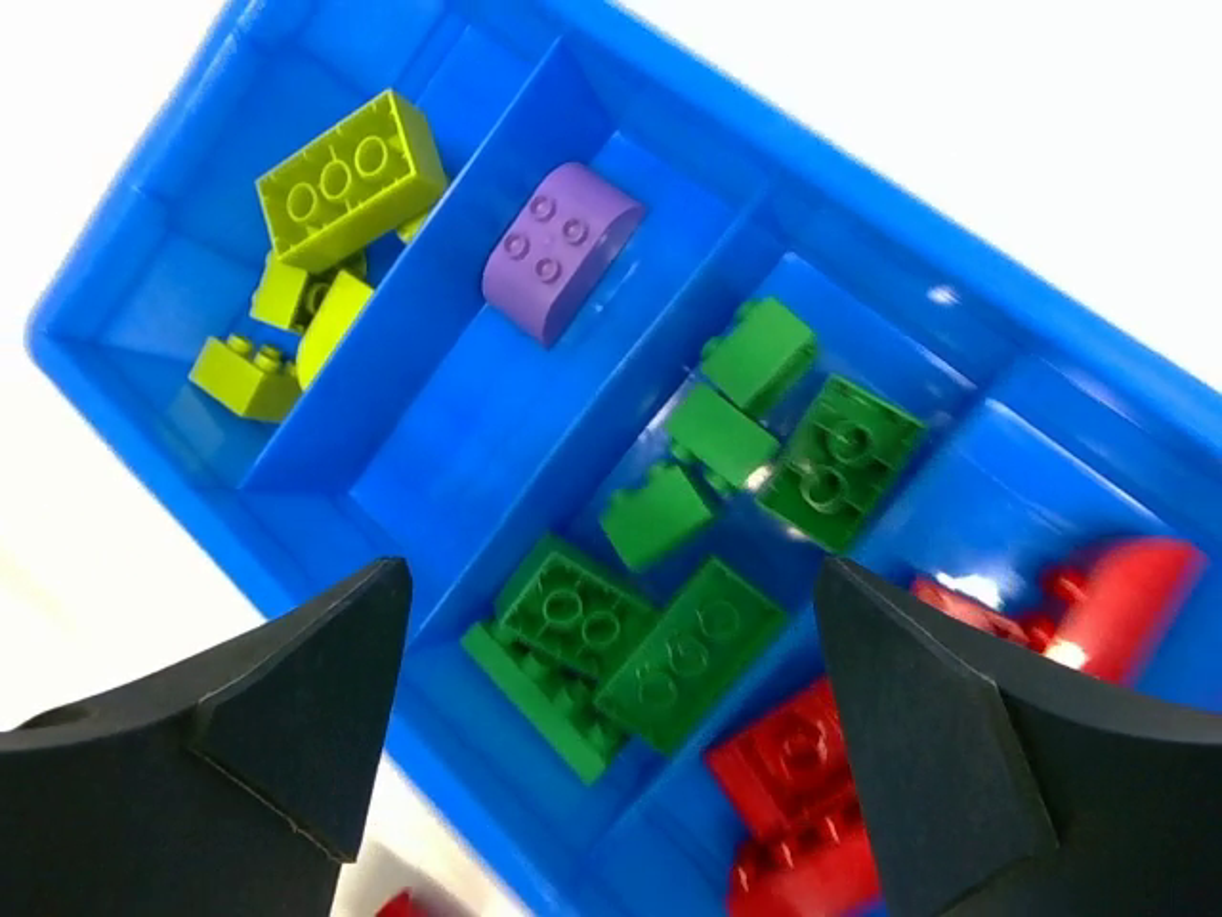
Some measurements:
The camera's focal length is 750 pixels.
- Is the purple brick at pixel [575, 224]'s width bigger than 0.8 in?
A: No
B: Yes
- B
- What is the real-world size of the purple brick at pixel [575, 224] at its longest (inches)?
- 2 in
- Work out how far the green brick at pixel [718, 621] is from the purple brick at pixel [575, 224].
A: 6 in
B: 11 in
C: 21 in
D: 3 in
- A
